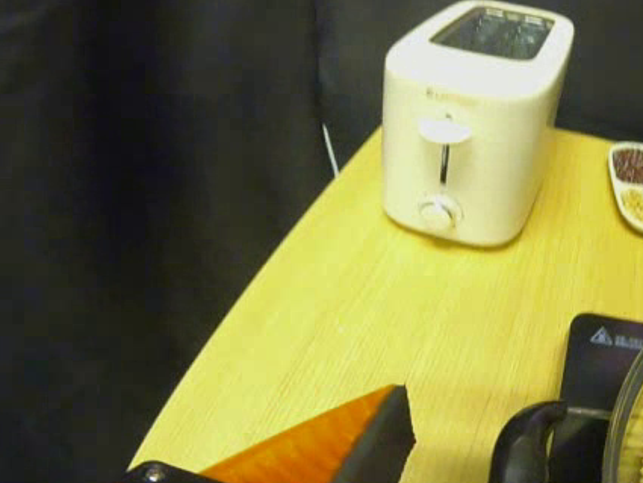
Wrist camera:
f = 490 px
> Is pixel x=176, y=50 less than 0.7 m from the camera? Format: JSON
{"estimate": true}
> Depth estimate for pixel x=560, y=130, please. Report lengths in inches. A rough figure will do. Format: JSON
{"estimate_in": 19}
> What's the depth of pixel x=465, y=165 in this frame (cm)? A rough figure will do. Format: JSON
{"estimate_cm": 32}
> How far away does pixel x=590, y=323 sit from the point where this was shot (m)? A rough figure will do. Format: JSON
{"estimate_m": 0.26}
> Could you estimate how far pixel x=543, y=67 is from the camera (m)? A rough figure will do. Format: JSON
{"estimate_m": 0.28}
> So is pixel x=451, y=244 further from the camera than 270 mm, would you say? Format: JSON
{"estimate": true}
